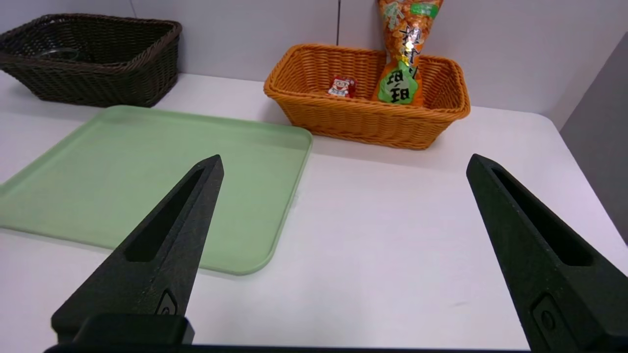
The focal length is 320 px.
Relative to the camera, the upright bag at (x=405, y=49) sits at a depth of 0.48m.
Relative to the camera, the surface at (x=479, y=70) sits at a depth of 0.56m.
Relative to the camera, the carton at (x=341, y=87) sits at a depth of 0.53m.
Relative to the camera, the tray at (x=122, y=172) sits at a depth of 0.45m.
